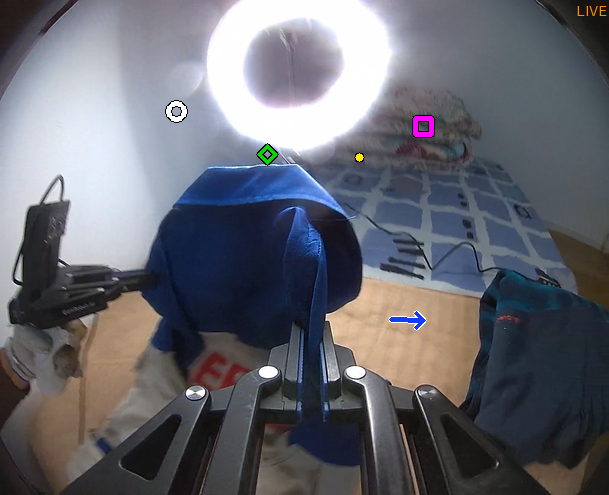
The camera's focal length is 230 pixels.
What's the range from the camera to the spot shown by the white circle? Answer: Approximately 43.7 centimeters.
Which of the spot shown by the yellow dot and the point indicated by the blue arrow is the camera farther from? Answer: I think the spot shown by the yellow dot.
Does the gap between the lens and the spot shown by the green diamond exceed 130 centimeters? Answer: Nope.
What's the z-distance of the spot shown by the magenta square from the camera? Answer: I'd say 61.9 centimeters.
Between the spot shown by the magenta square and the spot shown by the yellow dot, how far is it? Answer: roughly 28.1 centimeters
